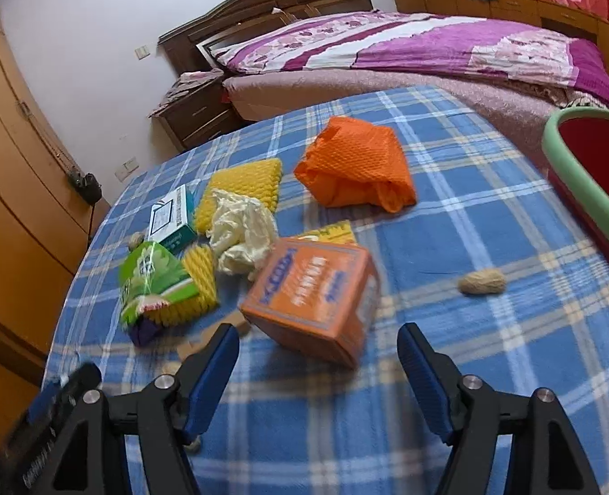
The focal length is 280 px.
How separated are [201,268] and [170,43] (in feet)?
6.545

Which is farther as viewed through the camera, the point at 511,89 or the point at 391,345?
the point at 511,89

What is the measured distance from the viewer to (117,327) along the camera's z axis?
208 millimetres

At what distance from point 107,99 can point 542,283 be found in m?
2.118

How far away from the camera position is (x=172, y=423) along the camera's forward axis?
0.061 meters

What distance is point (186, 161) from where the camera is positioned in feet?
1.303

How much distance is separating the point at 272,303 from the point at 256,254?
0.051 metres

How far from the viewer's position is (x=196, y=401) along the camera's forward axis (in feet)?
0.230

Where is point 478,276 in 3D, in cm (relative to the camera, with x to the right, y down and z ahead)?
(9.5, 1.5, 12.9)

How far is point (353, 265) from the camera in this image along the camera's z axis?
116 millimetres

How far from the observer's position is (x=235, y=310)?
0.164m

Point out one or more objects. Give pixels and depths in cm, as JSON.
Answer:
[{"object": "orange box", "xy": [315, 298], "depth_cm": 11.2}]

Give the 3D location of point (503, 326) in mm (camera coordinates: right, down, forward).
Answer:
(103, 41, 112)

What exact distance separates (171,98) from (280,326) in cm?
178.3

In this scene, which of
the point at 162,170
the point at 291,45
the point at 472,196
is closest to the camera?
the point at 472,196

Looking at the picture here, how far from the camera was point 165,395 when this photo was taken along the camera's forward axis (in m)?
0.068

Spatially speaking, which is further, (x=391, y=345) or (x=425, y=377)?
(x=391, y=345)

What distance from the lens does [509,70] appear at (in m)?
0.421
